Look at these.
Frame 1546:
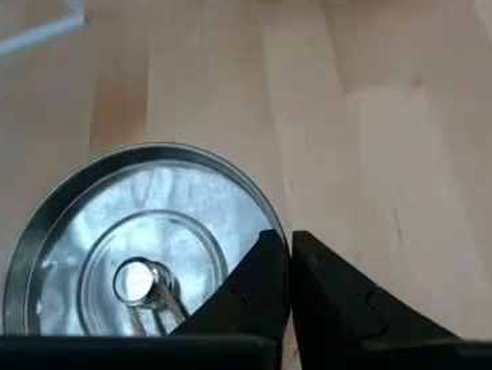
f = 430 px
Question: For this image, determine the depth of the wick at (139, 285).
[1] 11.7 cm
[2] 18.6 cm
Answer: 1

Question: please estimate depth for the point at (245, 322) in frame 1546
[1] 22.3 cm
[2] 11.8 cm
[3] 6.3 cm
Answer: 3

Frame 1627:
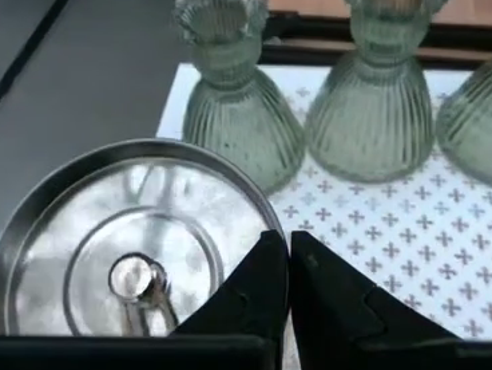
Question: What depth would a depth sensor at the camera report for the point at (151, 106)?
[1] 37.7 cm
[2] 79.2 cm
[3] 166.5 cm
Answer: 3

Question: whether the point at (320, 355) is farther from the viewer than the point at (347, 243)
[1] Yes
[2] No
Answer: 2

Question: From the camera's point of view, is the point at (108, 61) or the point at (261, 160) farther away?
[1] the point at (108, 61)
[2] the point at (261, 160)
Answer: 1

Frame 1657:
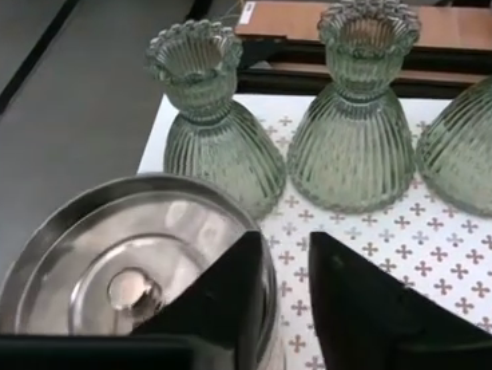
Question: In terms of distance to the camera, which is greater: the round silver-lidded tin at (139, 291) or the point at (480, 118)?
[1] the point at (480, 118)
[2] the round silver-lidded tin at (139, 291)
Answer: 1

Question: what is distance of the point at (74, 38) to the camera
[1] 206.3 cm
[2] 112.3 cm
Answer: 1

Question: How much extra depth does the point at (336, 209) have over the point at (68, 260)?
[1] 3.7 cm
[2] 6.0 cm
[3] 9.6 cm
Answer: 3

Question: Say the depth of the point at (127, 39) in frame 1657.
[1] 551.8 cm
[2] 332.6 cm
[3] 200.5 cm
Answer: 3

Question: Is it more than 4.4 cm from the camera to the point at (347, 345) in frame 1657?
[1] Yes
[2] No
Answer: 1

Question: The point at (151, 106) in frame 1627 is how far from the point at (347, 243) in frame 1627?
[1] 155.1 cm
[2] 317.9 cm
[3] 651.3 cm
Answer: 1

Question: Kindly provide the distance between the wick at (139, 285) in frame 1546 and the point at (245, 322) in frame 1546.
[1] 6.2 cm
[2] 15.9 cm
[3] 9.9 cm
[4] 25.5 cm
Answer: 1

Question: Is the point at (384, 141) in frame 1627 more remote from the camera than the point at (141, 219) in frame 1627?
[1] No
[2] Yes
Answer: 2

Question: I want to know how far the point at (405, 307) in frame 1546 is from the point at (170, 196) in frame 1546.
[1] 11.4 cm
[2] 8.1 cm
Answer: 2

